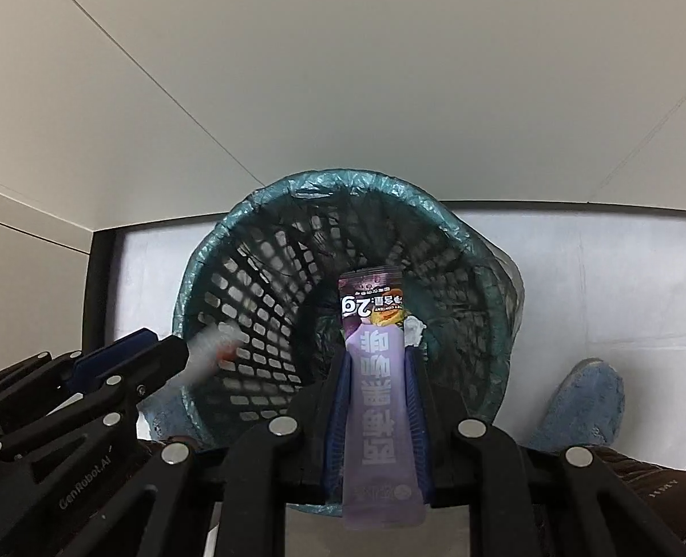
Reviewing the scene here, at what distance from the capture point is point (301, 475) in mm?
66

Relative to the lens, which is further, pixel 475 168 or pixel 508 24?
pixel 475 168

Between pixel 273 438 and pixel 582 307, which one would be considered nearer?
pixel 273 438

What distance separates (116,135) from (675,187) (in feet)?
1.98

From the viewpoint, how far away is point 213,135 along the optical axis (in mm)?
274

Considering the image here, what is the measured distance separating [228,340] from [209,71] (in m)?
0.25

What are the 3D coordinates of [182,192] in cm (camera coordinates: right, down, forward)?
(-20.4, -10.6, 40.2)

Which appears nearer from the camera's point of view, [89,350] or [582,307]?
[582,307]

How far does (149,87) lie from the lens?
0.663 feet

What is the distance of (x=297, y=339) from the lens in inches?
18.90

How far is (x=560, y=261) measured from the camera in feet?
1.46

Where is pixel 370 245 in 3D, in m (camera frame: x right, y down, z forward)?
(0.029, -0.035, 0.372)

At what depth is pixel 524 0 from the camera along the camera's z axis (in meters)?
0.12

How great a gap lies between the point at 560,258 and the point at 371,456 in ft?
1.53

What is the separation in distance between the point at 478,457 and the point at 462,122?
24.7 cm

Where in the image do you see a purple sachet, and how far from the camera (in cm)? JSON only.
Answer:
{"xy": [378, 416], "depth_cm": 11.3}

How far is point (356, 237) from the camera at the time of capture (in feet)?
1.16

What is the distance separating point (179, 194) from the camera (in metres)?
0.41
